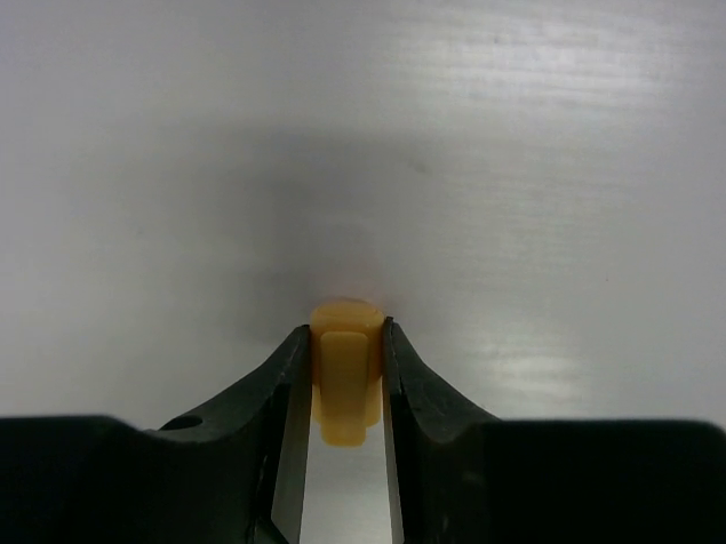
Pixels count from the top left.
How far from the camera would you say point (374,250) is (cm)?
14.7

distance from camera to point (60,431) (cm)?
3.4

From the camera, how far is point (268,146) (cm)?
14.0

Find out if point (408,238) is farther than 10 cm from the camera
Yes.

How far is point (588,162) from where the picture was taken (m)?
0.135

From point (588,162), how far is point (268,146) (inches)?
3.8

